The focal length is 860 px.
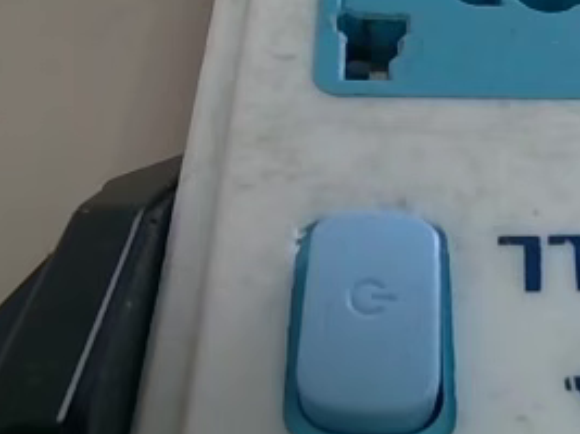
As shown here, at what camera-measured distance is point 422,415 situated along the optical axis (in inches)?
2.57

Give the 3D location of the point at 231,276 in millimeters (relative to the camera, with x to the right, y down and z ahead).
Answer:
(-5, 5, 75)

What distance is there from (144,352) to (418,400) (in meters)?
0.024

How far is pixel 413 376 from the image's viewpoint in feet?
0.215

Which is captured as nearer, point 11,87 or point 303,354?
point 303,354

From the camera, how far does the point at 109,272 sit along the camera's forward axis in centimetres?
7.5

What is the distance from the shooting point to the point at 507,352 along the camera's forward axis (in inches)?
2.73

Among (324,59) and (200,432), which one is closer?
(200,432)

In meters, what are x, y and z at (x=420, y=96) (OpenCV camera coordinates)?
(0.013, -0.012, 0.085)

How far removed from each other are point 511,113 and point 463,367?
2.7 cm

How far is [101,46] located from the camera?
5.17 inches

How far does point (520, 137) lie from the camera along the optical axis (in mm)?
81

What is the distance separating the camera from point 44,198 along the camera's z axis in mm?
116

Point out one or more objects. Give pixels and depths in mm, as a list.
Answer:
- power strip (481,139): 81 mm

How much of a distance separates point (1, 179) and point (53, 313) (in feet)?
0.172

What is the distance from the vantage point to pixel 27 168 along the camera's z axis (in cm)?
11.9

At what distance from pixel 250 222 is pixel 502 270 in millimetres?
23
